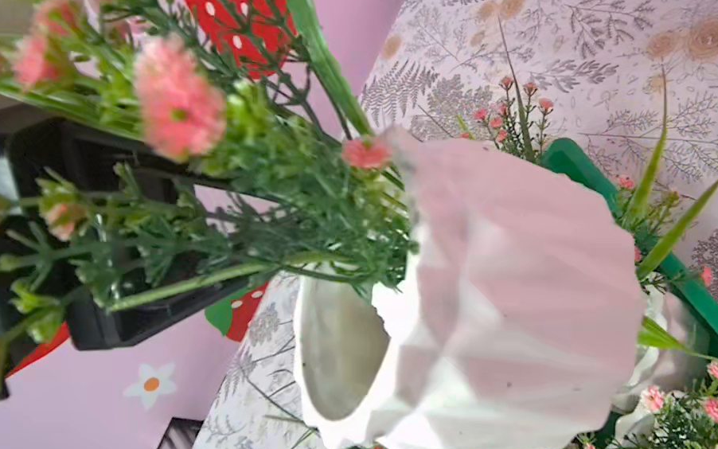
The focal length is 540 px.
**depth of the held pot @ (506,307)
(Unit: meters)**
0.125 m

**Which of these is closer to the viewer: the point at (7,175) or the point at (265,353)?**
the point at (7,175)

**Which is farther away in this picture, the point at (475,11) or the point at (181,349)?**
the point at (181,349)

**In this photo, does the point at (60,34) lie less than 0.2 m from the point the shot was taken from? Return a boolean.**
true

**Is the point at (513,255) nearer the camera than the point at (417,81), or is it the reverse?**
the point at (513,255)

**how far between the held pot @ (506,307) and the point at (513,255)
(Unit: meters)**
0.012 m

